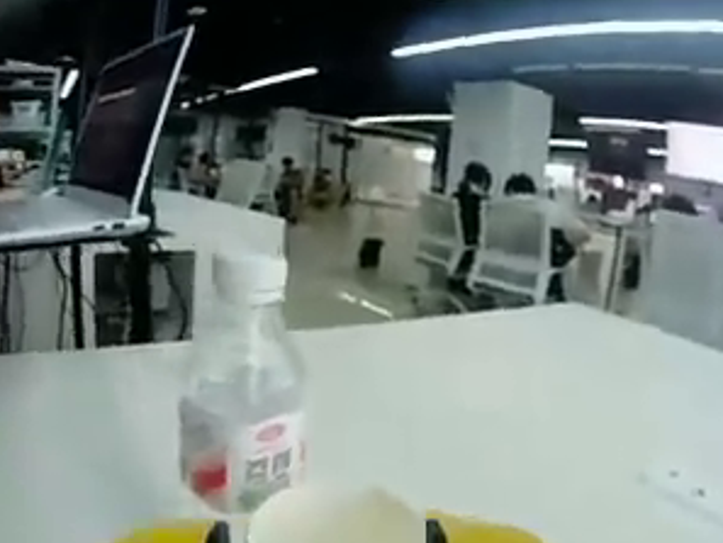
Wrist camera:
- After a quarter turn clockwise of the image, which of the laptop or the bottle at pixel (239,407) lies closer to the left edge?
- The bottle.
- In a depth map from this camera where larger values mean farther, would the laptop have a smaller value than the bottle at pixel (239,407)?
- No.
- With x increasing rightward in the image, would sorting the list [the bottle at pixel (239,407), the laptop] by ascending x leave it unchanged?
- No.
- Placing cropped thumbnails of the bottle at pixel (239,407) and the laptop side by side in their original left-to-right order, which would be at the left end, the bottle at pixel (239,407) or the laptop?
- The laptop.
- A rope from the camera is just long enough to reach the laptop. Would it reach the bottle at pixel (239,407) too?
- Yes.
